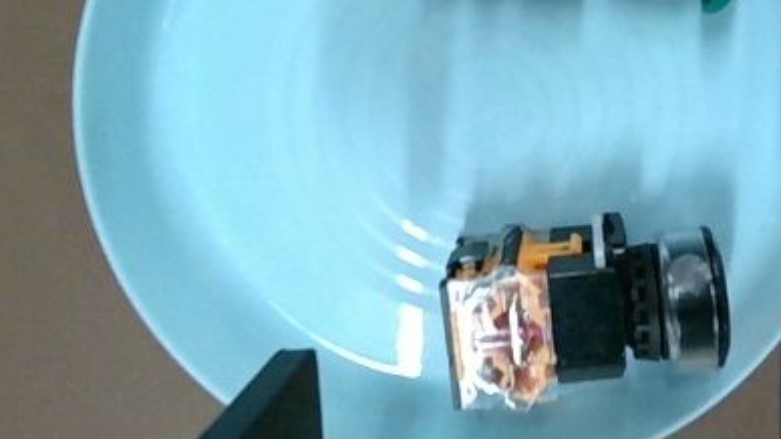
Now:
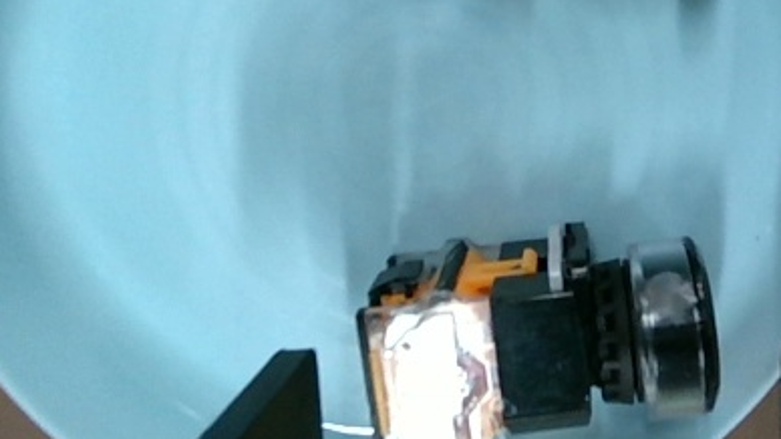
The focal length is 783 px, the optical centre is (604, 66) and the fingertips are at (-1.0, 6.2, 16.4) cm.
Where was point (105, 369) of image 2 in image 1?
[225, 322]
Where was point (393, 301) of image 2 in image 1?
[465, 274]
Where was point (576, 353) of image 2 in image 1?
[615, 317]
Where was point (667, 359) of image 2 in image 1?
[688, 324]
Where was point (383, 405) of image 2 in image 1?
[459, 357]
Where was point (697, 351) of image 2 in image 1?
[712, 318]
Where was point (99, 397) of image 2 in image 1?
[221, 343]
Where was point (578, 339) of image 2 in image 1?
[616, 307]
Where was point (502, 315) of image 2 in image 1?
[556, 286]
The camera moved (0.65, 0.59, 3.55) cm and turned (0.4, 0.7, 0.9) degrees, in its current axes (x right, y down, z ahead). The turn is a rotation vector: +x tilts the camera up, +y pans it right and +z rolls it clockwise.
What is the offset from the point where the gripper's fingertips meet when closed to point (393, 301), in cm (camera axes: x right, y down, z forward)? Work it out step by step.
Match in image 1: (465, 274)
Lens distortion: small
Corrected for the turn = (465, 274) rotated by (-0.4, -0.7, -0.9) degrees = (458, 283)
Parallax in x = 458 − 393 = 65 px
Pixels from centre = 458 − 604 = -146 px
Depth = (focal length × move right − pixels from centre × move ahead) ÷ parallax = (783 × 0.65 − (-146) × 3.55) ÷ 65 = (508.95 − (-518.3)) ÷ 65 = 1027.25 ÷ 65 = 15.8 cm
Right of the camera = (x − centre x) × depth ÷ focal length = (393 − 604) × 15.8 ÷ 783 = -4.3 cm
Down from the camera = (y − centre y) × depth ÷ focal length = (301 − 66) × 15.8 ÷ 783 = 4.7 cm
From the fingertips = (right, down, depth) − fingertips = (-4.3, 4.7, 15.8) − (-1.0, 6.2, 16.4) = (-3.3, -1.5, -0.6) cm
Between the fingers? maybe
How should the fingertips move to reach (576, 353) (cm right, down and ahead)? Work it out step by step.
Match in image 1: (615, 317)
Lens distortion: small
Corrected for the turn = (615, 317) rotated by (-0.4, -0.7, -0.9) degrees = (609, 323)
Parallax in x = 609 − 576 = 33 px
Pixels from centre = 609 − 604 = 5 px
Depth = (focal length × move right − pixels from centre × move ahead) ÷ parallax = (783 × 0.65 − 5 × 3.55) ÷ 33 = (508.95 − 17.75) ÷ 33 = 491.2 ÷ 33 = 14.9 cm
Right of the camera = (x − centre x) × depth ÷ focal length = (576 − 604) × 14.9 ÷ 783 = -0.5 cm
Down from the camera = (y − centre y) × depth ÷ focal length = (353 − 66) × 14.9 ÷ 783 = 5.5 cm
From the fingertips = (right, down, depth) − fingertips = (-0.5, 5.5, 14.9) − (-1.0, 6.2, 16.4) = (0.5, -0.7, -1.5) cm
Between the fingers? yes
